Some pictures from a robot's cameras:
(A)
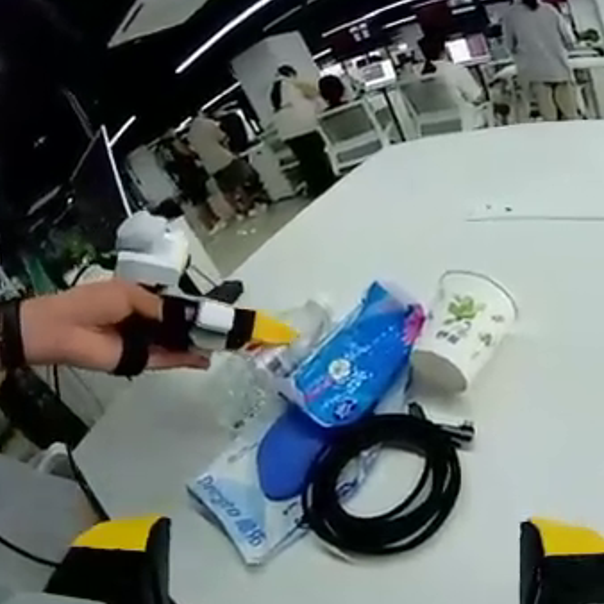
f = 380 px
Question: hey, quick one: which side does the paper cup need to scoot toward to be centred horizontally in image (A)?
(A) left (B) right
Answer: (A)

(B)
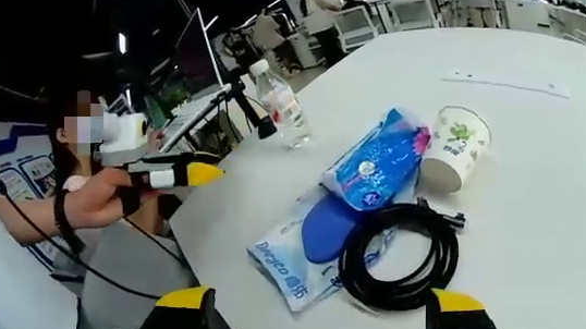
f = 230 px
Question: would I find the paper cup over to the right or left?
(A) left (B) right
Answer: (B)

